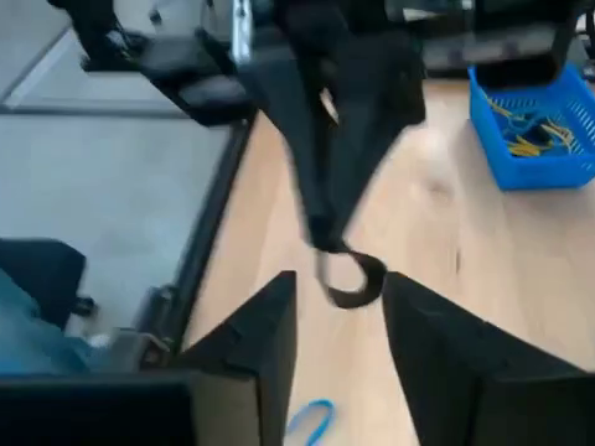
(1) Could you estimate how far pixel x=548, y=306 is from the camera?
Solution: approx. 336 millimeters
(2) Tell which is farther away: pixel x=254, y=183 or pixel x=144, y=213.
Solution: pixel x=144, y=213
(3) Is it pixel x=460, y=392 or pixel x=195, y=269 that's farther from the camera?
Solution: pixel x=195, y=269
